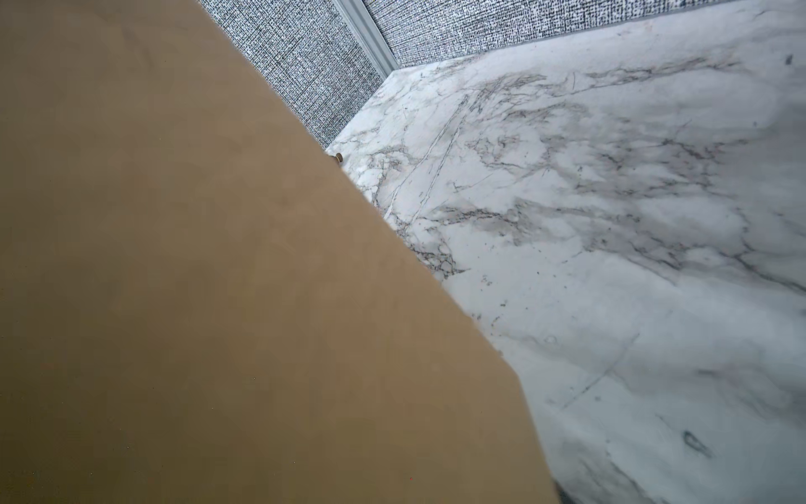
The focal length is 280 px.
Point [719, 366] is 0.000 meters above the work surface.
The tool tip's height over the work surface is 0.102 meters.
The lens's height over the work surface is 0.185 meters.
